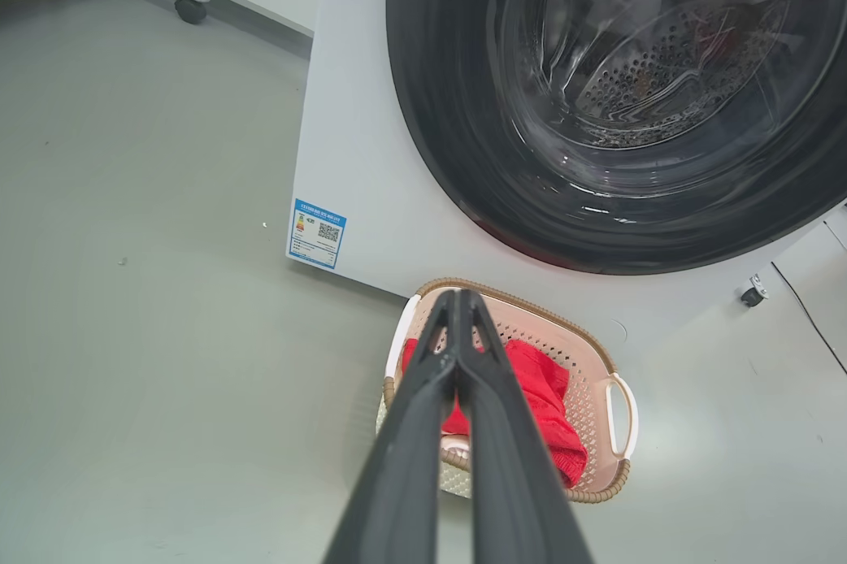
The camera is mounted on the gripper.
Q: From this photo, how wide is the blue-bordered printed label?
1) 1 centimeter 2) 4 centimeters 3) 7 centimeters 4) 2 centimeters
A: 3
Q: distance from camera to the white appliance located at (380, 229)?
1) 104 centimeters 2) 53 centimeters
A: 2
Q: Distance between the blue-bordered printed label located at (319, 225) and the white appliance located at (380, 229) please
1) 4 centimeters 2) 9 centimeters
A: 2
